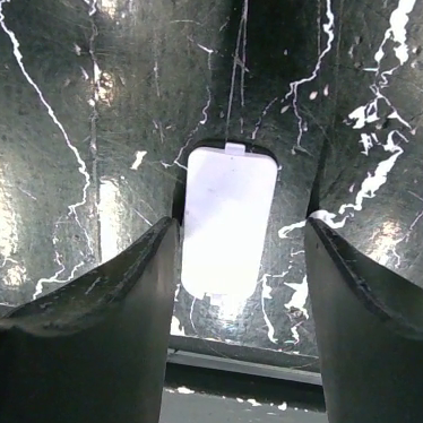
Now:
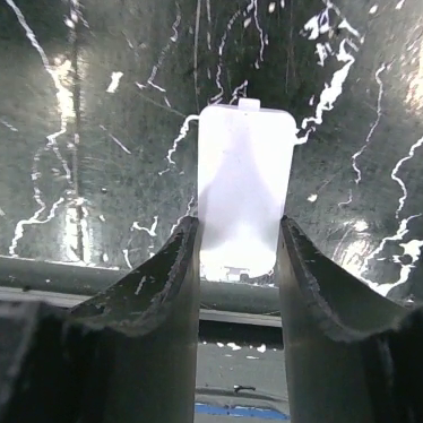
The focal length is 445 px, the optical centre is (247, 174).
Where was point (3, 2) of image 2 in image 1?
[24, 80]
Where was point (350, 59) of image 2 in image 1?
[398, 150]
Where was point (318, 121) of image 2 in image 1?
[357, 208]
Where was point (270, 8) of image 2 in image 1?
[312, 96]
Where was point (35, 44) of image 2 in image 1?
[56, 121]
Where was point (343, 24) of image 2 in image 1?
[393, 115]
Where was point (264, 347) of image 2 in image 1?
[285, 406]
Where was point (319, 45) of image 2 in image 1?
[364, 135]
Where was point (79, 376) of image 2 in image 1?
on the gripper
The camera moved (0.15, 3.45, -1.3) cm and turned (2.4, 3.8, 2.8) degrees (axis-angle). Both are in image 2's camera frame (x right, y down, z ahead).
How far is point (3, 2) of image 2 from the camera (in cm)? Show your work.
In image 1: (24, 80)
Lens distortion: small
With the camera's turn undone = (24, 80) rotated by (-2.4, -3.8, -2.8) degrees = (-16, 108)
Disparity in y = 108 - 2 = 106 px
Pixels from centre = 108 - 174 = -66 px
Depth = (focal length · move down - pixels from centre · move ahead) / disparity = (445 · 3.45 - (-66) · (-1.3)) / 106 = (1535.25 - 85.8) / 106 = 1449.45 / 106 = 13.7 cm
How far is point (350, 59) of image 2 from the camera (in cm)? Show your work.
In image 1: (398, 150)
Lens distortion: small
With the camera's turn undone = (398, 150) rotated by (-2.4, -3.8, -2.8) degrees = (365, 162)
Disparity in y = 162 - 59 = 103 px
Pixels from centre = 162 - 174 = -12 px
Depth = (focal length · move down - pixels from centre · move ahead) / disparity = (445 · 3.45 - (-12) · (-1.3)) / 103 = (1535.25 - 15.6) / 103 = 1519.65 / 103 = 14.8 cm
